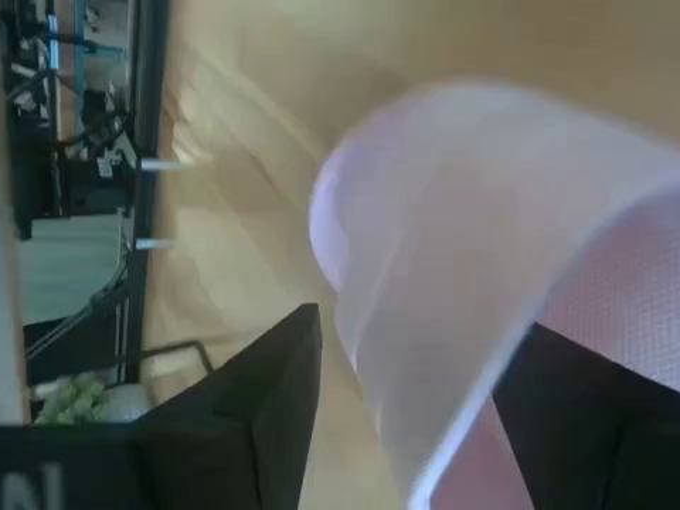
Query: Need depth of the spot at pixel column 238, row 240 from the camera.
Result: 34.0cm.
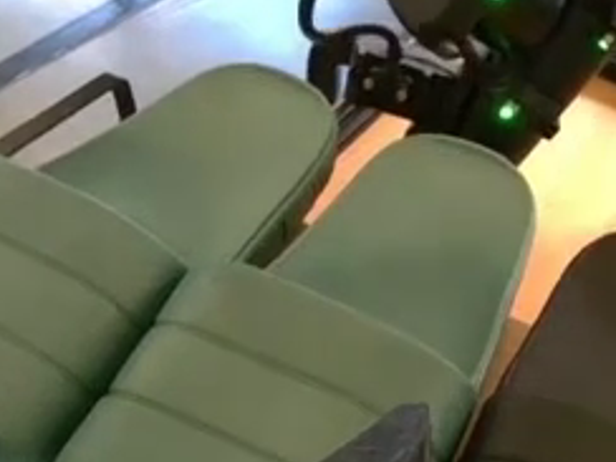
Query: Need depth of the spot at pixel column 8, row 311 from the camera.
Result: 22.5cm.
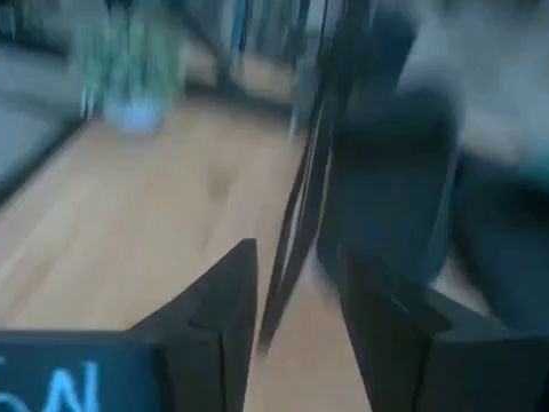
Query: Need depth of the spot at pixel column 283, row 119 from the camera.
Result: 64.6cm.
